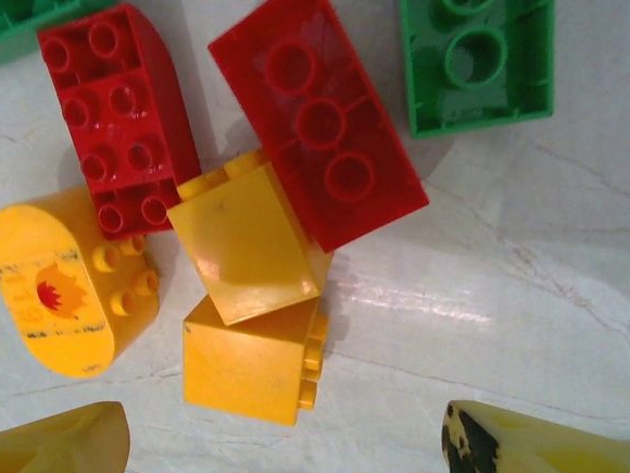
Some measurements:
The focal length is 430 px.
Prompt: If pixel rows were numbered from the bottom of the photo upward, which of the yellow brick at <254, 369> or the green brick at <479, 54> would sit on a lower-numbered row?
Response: the yellow brick

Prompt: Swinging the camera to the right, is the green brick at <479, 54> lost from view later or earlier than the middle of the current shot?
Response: later

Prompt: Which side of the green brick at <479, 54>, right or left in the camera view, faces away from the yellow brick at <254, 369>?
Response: right

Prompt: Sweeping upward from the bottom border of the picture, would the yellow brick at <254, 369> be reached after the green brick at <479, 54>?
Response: no

